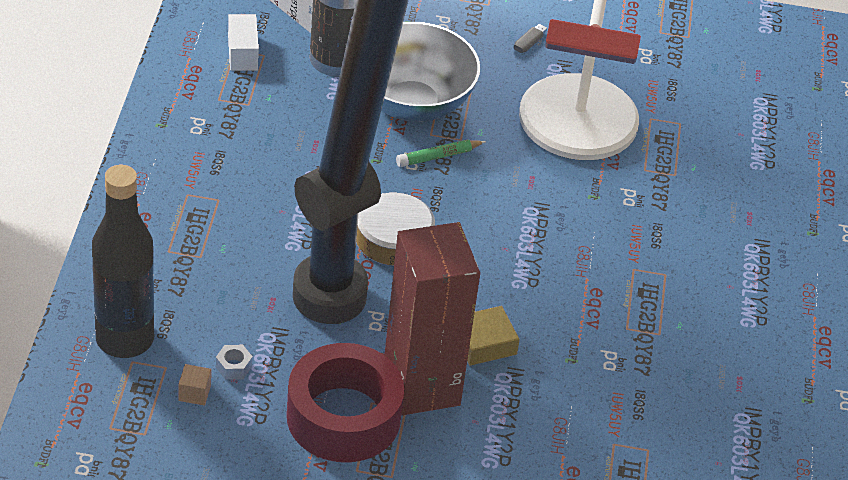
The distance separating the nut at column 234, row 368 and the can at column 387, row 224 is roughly 0.25 metres.
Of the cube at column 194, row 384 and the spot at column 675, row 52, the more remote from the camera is the spot at column 675, row 52.
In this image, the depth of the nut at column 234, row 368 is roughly 2.15 metres.
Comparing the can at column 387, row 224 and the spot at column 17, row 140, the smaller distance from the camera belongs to the can at column 387, row 224.
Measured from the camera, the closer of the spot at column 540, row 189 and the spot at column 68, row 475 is the spot at column 68, row 475.
